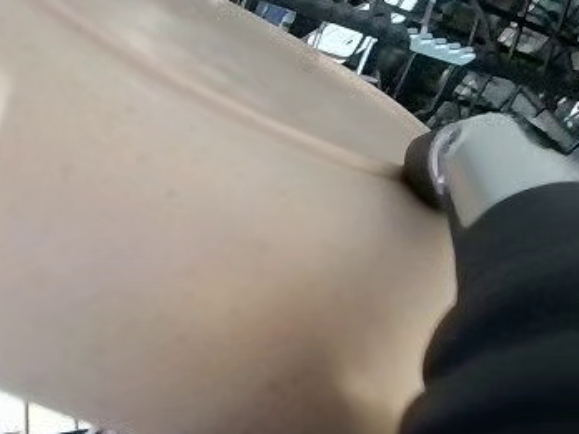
Depth to the held plate at (98, 225), please. (Unit: centimetres)
Answer:
The depth is 7.8 centimetres.
Length of the straight line joining the point at (70, 360) and the held plate at (98, 225), in centimetres?
Answer:
About 2.1 centimetres apart.
In this picture, how far from the camera is the point at (30, 177), in centimetres?
Answer:
The camera is 7.6 centimetres from the point at (30, 177).
